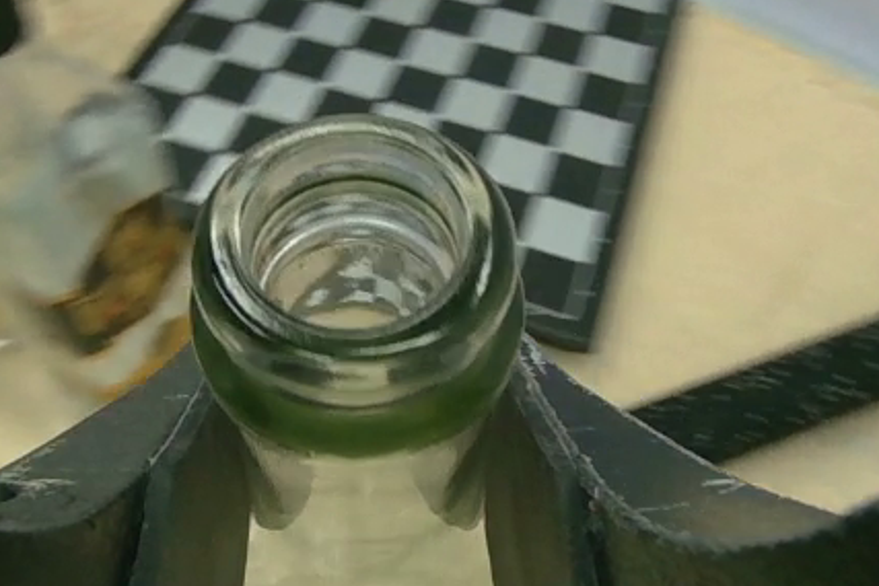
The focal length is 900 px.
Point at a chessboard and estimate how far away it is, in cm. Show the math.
Pixel: (478, 29)
Edges: (159, 32), (639, 164)
Apparent size = sqrt((639 - 159)**2 + (164 - 32)**2) = 498 px
Actual size ~ 31.1 cm
Depth = focal length * actual size / apparent size = 900 * 31.1 / 498 = 56.2 cm
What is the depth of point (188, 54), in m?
0.565
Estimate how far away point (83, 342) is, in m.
0.342
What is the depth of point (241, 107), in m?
0.536
